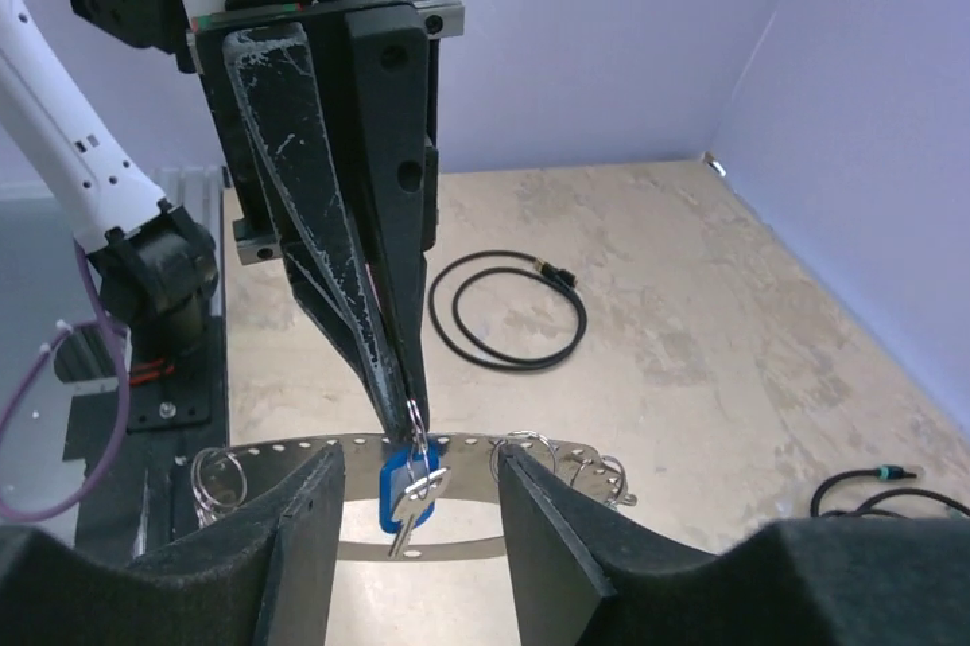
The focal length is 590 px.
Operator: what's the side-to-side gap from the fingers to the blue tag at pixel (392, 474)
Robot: 1.0 cm to the left.
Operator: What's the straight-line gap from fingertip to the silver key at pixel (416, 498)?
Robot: 5.5 cm.
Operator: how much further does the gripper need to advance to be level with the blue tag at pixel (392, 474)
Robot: 1.4 cm.
